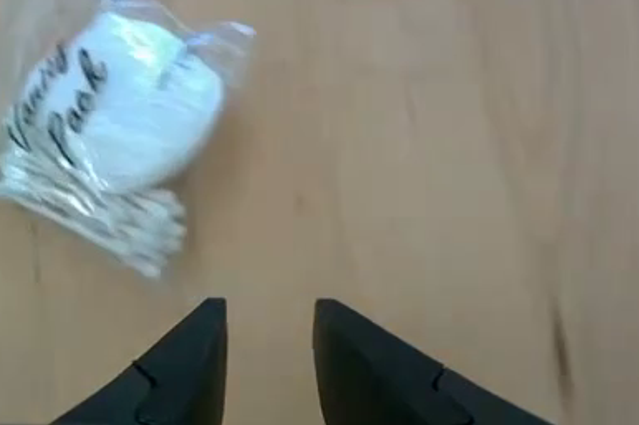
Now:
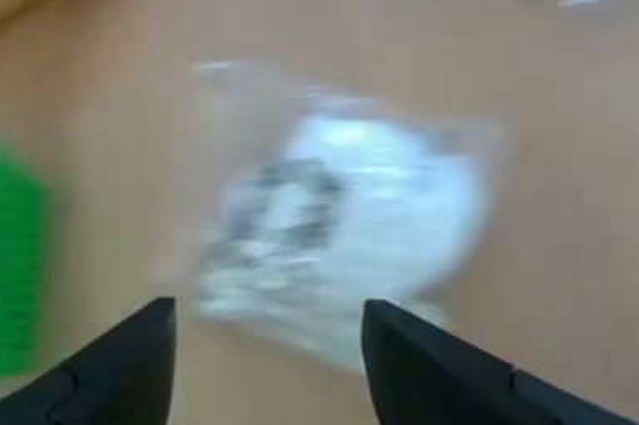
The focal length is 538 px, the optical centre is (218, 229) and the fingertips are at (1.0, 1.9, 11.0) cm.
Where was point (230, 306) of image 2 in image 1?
[14, 187]
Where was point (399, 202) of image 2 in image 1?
[152, 94]
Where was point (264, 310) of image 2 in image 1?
[42, 192]
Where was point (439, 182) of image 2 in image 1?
[192, 81]
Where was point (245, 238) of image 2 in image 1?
[30, 122]
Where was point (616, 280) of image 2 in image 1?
[325, 183]
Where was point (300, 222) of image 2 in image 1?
[73, 108]
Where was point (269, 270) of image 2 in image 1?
[46, 154]
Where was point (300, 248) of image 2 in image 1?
[71, 133]
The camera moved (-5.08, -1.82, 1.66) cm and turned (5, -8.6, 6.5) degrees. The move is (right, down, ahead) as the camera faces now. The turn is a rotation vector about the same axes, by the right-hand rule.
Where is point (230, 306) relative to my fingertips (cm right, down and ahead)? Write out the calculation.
Same point in image 1: (14, 187)
Lens distortion: small
With the camera's turn undone = (14, 187) rotated by (-5, 8.6, -6.5) degrees = (101, 253)
Shift in x = 101 - 230 = -129 px
Pixels from centre = 101 - 218 = -117 px
Depth = (focal length * move right - pixels from centre * move ahead) / shift = (538 * (-5.08) - (-117) * 1.66) / (-129) = (-2733.04 - (-194.22)) / (-129) = -2538.82 / (-129) = 19.7 cm
Right of the camera = (x - centre x) * depth / focal length = (230 - 218) * 19.7 / 538 = 0.4 cm
Down from the camera = (y - centre y) * depth / focal length = (306 - 229) * 19.7 / 538 = 2.8 cm
Offset = (right, down, depth) - fingertips = (0.4, 2.8, 19.7) - (1.0, 1.9, 11.0) = (-0.6, 0.9, 8.7) cm
Between the fingers? no
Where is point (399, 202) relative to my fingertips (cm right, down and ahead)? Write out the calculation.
Same point in image 1: (152, 94)
Lens distortion: small
With the camera's turn undone = (152, 94) rotated by (-5, 8.6, -6.5) degrees = (222, 147)
Shift in x = 222 - 399 = -177 px
Pixels from centre = 222 - 218 = 4 px
Depth = (focal length * move right - pixels from centre * move ahead) / shift = (538 * (-5.08) - 4 * 1.66) / (-177) = (-2733.04 - 6.64) / (-177) = -2739.68 / (-177) = 15.5 cm
Right of the camera = (x - centre x) * depth / focal length = (399 - 218) * 15.5 / 538 = 5.2 cm
Down from the camera = (y - centre y) * depth / focal length = (202 - 229) * 15.5 / 538 = -0.8 cm
Offset = (right, down, depth) - fingertips = (5.2, -0.8, 15.5) - (1.0, 1.9, 11.0) = (4.2, -2.7, 4.5) cm
Between the fingers? no
